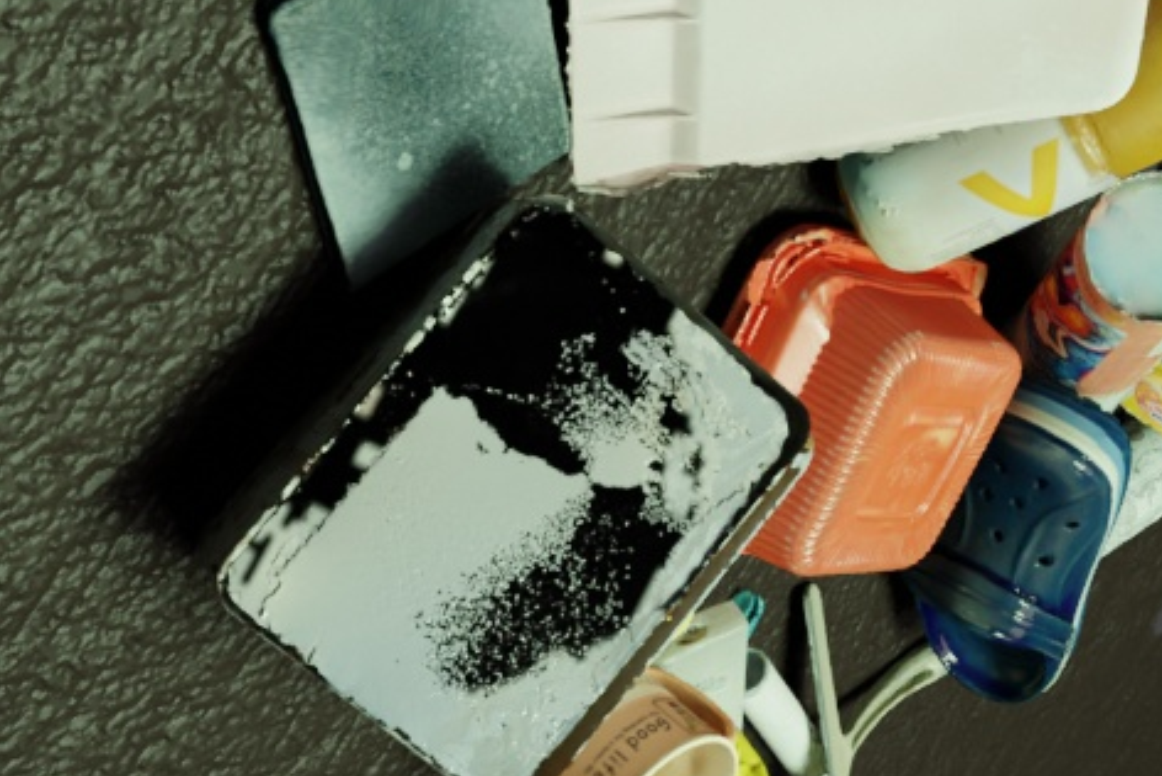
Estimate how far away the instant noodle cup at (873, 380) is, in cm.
100.6
